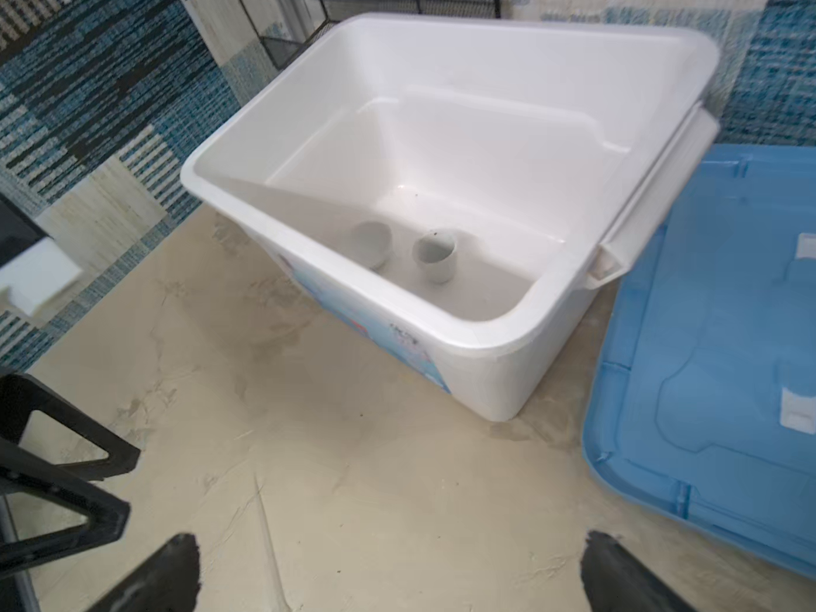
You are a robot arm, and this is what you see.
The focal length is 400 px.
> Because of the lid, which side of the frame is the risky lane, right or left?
right
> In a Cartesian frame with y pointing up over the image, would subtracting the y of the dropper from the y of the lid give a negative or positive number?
positive
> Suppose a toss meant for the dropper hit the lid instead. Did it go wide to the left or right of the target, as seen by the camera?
right
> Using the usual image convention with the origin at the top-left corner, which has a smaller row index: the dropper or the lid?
the lid
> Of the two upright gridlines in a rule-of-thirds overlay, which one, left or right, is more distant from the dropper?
right
